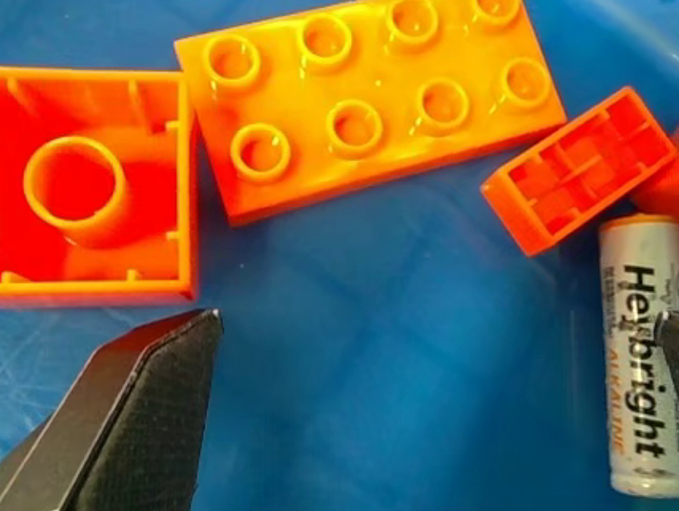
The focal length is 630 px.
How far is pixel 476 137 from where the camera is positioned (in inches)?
4.64

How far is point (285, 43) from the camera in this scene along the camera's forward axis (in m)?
0.116

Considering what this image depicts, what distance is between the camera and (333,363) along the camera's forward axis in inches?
4.48

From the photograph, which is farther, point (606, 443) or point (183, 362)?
point (606, 443)

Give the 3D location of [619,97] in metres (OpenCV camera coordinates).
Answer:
(0.050, -0.028, 0.113)

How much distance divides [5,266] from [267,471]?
5.5cm

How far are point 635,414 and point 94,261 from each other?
0.097 meters

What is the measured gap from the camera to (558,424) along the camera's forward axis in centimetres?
11.8

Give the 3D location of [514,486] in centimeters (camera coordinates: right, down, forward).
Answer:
(3.3, 4.3, 11.5)

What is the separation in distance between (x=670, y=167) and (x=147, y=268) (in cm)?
9.5

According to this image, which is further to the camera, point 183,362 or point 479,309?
point 479,309

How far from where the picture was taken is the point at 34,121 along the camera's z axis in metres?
0.103

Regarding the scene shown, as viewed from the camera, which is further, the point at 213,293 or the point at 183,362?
the point at 213,293

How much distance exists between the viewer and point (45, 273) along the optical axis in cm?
10.3

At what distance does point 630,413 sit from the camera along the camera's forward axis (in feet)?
0.356

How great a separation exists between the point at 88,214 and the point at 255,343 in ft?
0.118

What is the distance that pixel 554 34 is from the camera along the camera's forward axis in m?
0.133

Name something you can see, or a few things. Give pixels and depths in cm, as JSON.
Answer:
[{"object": "silvery-white cylindrical battery", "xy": [640, 355], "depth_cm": 10.9}]
